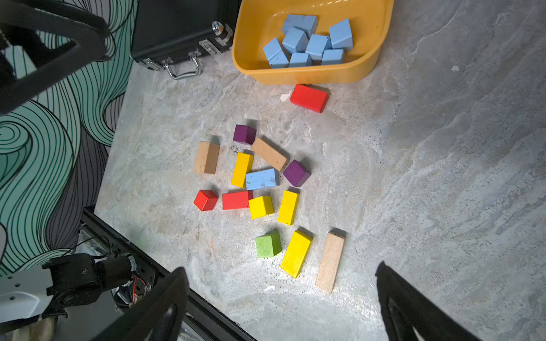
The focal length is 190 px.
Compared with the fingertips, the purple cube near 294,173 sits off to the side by 2.5 cm to the right.
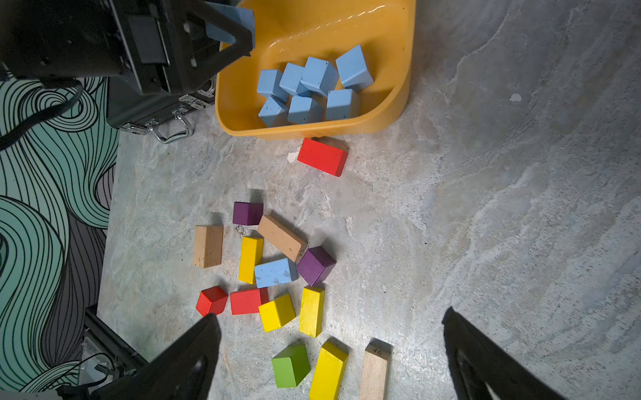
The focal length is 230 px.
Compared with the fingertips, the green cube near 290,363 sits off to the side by 4.2 cm to the left.
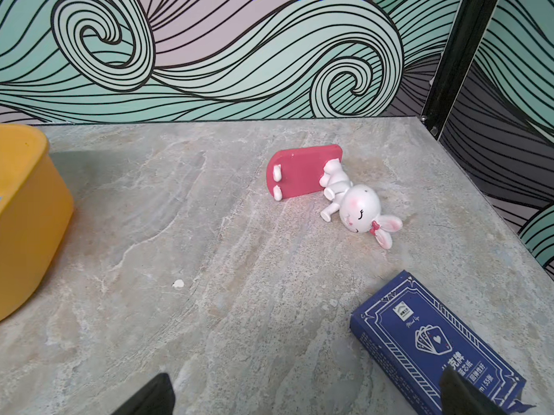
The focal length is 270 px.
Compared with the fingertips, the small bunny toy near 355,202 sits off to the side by 4.9 cm to the right.
